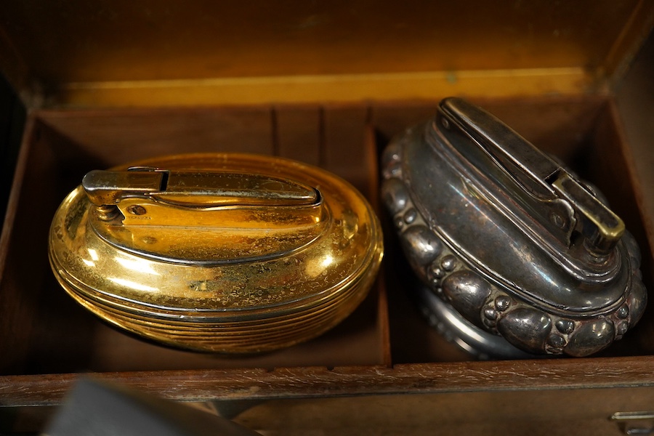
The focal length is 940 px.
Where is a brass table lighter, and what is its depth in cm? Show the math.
Position in the image: (218, 250)
Opposite edges: (49, 244), (381, 256)
Size in the image = √((381 - 49)² + (256 - 244)²) = 332 px
True size ≈ 8.9 cm
Depth = focal length × true size / size in the image = 940 × 8.9 / 332 = 25.2 cm
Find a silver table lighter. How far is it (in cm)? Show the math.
Position in the image: (511, 237)
Opposite edges: (400, 137), (620, 338)
Size in the image = √((620 - 400)² + (338 - 137)²) = 298 px
True size ≈ 8.1 cm
Depth = focal length × true size / size in the image = 940 × 8.1 / 298 = 25.6 cm
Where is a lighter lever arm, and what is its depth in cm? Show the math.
Position in the image: (202, 198)
Opposite edges: (84, 189), (322, 206)
Size in the image = √((322 - 84)² + (206 - 189)²) = 239 px
True size ≈ 6.3 cm
Depth = focal length × true size / size in the image = 940 × 6.3 / 239 = 24.8 cm
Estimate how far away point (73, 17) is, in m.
0.295
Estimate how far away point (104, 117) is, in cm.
29.9
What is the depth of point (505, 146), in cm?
25.2
